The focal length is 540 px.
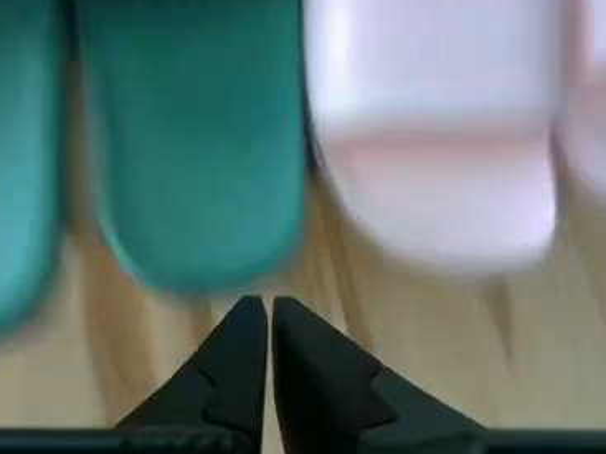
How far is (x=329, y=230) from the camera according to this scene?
1.233 ft

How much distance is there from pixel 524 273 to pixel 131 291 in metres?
0.268

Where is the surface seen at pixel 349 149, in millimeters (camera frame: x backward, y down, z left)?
(-205, -29, -17)

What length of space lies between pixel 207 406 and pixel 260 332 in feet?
0.082

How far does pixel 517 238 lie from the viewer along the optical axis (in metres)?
0.212

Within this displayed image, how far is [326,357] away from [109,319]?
296 millimetres

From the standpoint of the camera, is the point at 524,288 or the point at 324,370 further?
the point at 524,288

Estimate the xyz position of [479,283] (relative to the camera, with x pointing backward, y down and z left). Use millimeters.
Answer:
(-383, 38, -118)

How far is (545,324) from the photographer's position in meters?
0.383

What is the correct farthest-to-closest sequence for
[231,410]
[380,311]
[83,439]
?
[380,311]
[231,410]
[83,439]

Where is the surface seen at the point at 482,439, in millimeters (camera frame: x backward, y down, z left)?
(-37, 14, -12)

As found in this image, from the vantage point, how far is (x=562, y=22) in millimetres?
195

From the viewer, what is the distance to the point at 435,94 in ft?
0.643

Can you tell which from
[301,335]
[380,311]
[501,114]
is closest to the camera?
[301,335]

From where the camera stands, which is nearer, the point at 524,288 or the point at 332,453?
the point at 332,453

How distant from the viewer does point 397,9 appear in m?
0.188

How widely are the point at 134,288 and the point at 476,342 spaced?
0.231 meters

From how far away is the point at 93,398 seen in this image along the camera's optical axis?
0.328 metres

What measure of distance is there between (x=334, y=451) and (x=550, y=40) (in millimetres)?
176

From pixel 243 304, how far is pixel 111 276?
0.896ft

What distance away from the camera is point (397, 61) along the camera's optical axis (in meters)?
0.192

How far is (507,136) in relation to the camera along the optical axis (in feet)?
0.666

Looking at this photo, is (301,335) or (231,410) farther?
(301,335)
